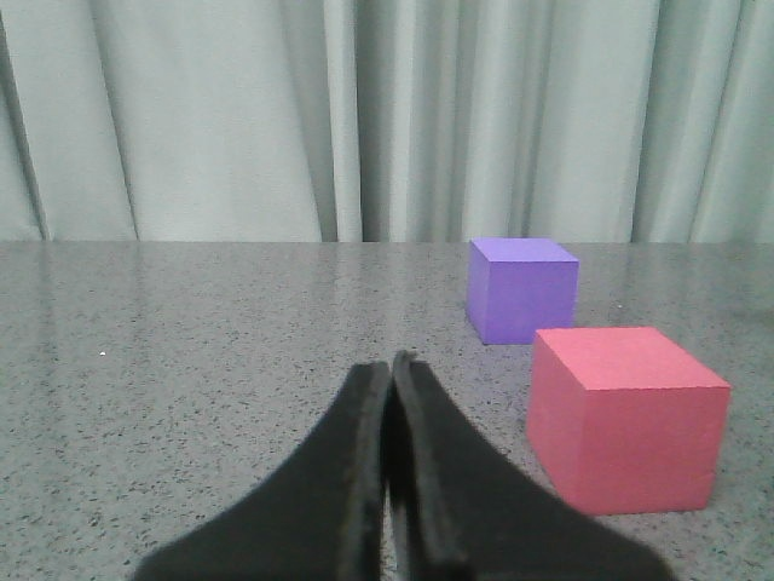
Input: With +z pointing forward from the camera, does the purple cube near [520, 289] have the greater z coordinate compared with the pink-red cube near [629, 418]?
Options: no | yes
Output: yes
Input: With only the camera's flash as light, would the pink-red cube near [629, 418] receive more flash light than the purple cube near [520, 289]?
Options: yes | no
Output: yes
